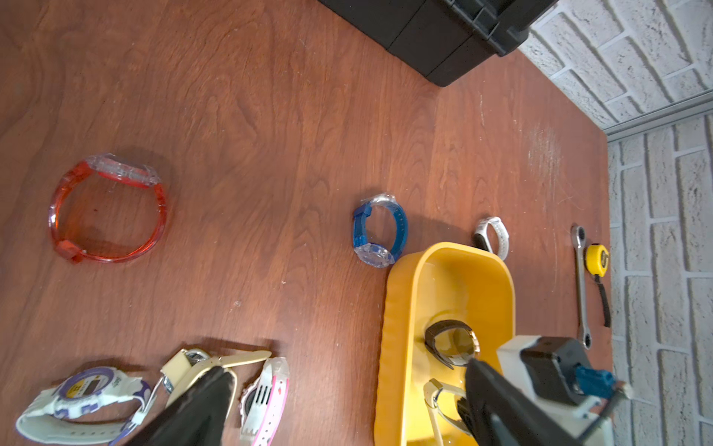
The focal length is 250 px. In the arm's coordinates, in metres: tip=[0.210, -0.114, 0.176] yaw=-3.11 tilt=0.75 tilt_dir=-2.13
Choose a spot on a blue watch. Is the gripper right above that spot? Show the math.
Blue watch: at (372, 253)
Spot straight below the gripper: (272, 305)
Gap right in the picture ≈ 0.097 m
Gap up in the picture ≈ 0.048 m
Picture right, in the arm's axes = (cos(yaw), sin(yaw)) = (cos(-3.11), sin(-3.11)) = (-1.000, -0.032)
Picture up, in the arm's axes = (-sin(yaw), cos(yaw)) = (0.032, -1.000)
Move = gap right · picture right + gap up · picture up = 0.097 · (-1.000, -0.032) + 0.048 · (0.032, -1.000) = (-0.095, -0.051) m
New position = tip + move = (0.210, -0.114) + (-0.095, -0.051) = (0.115, -0.165) m
Length of the move = √((-0.095)² + (-0.051)²) = 0.108 m
Lined up (within 0.02 m)? 0.108 ≥ 0.02, so no
